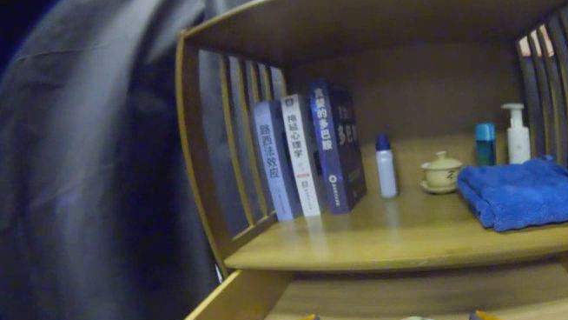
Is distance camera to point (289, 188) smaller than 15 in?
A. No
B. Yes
A. No
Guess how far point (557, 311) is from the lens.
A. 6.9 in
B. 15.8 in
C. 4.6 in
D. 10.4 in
A. 6.9 in
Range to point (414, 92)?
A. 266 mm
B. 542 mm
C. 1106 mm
B. 542 mm
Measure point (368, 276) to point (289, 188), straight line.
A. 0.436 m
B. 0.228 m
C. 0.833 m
B. 0.228 m
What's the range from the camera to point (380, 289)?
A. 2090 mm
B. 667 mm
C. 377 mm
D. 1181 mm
C. 377 mm
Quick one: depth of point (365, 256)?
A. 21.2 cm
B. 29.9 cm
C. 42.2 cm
B. 29.9 cm
